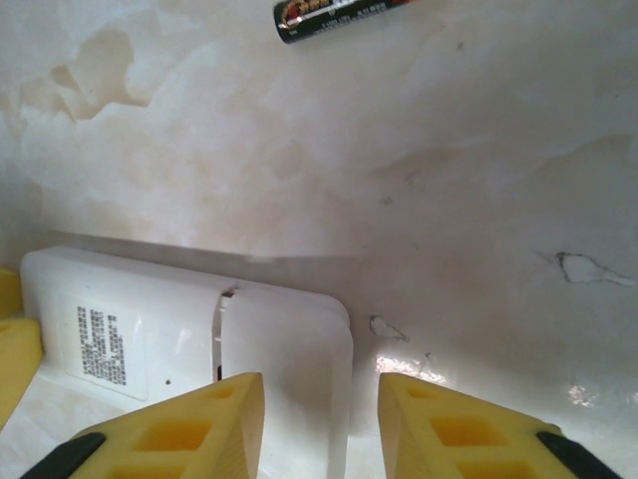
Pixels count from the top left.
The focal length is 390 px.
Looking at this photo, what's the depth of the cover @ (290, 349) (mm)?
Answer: It's roughly 103 millimeters from the lens.
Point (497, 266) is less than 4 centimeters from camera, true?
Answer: No.
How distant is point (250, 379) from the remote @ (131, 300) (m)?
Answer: Straight line: 0.060 meters.
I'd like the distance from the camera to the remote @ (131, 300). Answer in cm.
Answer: It's about 12.3 centimeters away.
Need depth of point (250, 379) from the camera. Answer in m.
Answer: 0.084 meters or so.
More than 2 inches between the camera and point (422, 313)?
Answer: Yes.
